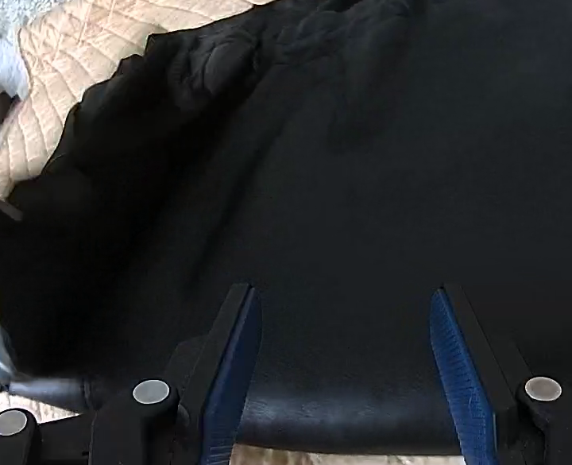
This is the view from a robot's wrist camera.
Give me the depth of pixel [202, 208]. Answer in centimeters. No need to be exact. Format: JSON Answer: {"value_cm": 23}
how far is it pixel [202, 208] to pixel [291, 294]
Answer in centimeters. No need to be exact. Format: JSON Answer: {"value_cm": 7}
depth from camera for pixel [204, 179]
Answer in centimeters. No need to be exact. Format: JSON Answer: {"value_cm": 24}
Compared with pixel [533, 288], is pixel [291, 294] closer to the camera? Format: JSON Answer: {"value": false}
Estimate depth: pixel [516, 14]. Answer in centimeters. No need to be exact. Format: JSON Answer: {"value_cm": 18}
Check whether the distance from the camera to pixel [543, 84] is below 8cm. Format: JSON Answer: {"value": false}
